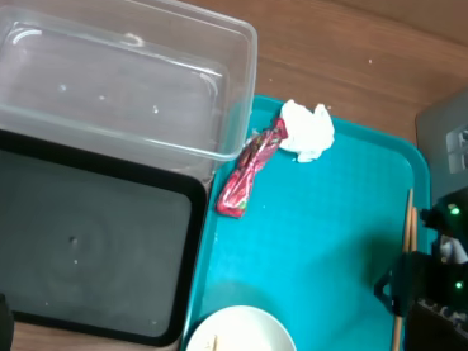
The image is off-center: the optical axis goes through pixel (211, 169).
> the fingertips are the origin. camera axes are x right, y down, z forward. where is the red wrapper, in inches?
(2.6, -2.3, 16.4)
